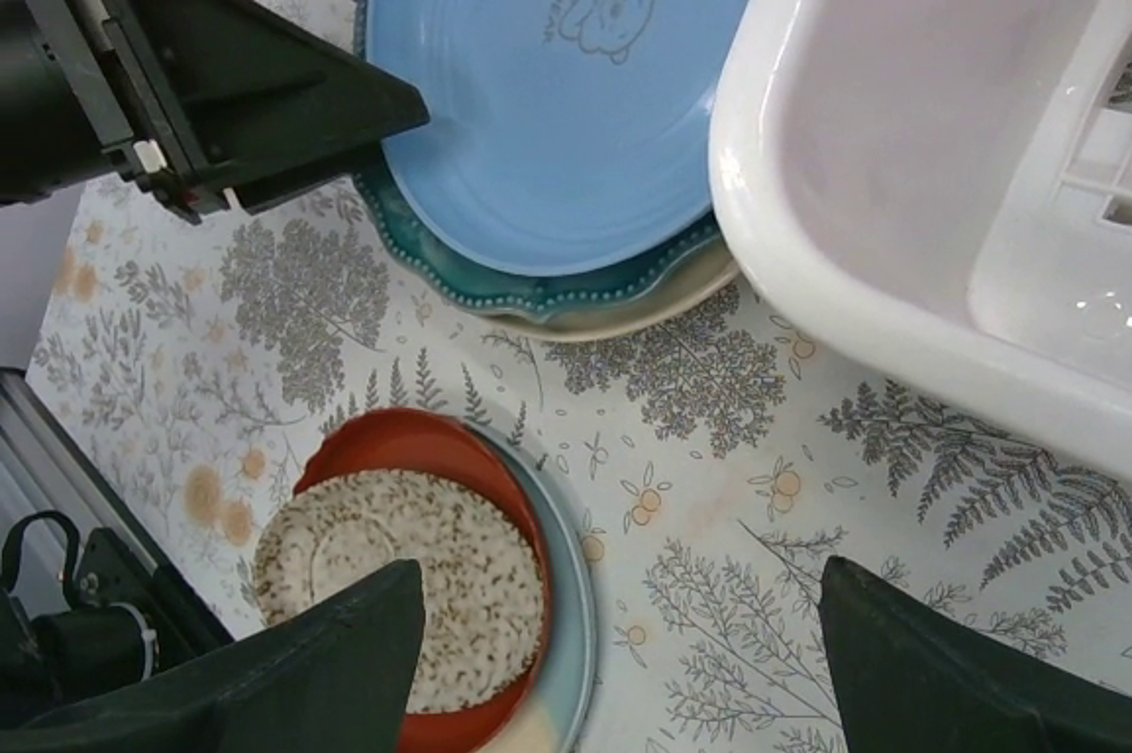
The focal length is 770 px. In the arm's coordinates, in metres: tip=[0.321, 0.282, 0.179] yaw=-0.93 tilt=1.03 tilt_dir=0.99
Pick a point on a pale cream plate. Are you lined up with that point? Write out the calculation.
Pale cream plate: at (628, 314)
Spot straight below the gripper: (842, 553)
Error right in the picture ≈ -0.061 m
Error up in the picture ≈ 0.085 m
Picture right, in the arm's axes = (cos(yaw), sin(yaw)) = (cos(-0.93), sin(-0.93)) = (0.598, -0.802)
Picture up, in the arm's axes = (-sin(yaw), cos(yaw)) = (0.802, 0.598)
Move = error right · picture right + error up · picture up = -0.061 · (0.598, -0.802) + 0.085 · (0.802, 0.598) = (0.032, 0.100) m
New position = tip + move = (0.321, 0.282) + (0.032, 0.100) = (0.353, 0.382) m
Length of the move = √(0.032² + 0.100²) = 0.105 m
Lined up (within 0.02 m)? 0.105 ≥ 0.02, so no
